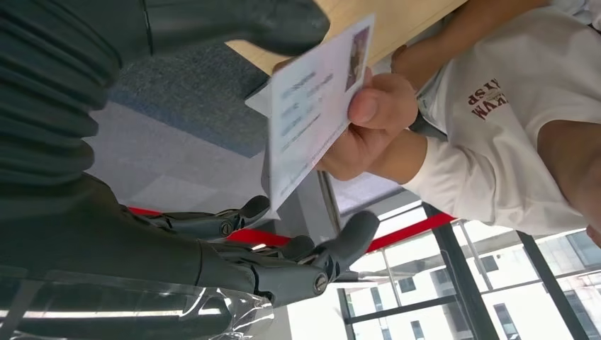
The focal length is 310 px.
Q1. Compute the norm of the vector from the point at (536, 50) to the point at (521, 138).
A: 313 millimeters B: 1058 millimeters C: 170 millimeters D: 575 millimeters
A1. C

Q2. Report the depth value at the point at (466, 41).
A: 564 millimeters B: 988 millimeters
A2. A

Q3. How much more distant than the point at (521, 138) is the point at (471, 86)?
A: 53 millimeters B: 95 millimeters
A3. B

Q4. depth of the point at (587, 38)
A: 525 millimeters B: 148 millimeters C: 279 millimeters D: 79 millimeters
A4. A

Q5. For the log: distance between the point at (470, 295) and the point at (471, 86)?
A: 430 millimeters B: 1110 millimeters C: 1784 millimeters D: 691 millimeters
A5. C

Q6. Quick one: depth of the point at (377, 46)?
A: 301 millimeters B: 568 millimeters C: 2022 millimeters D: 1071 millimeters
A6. B

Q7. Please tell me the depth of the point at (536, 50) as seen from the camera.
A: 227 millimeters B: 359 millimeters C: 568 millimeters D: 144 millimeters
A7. C

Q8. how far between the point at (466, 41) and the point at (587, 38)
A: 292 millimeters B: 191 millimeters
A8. B

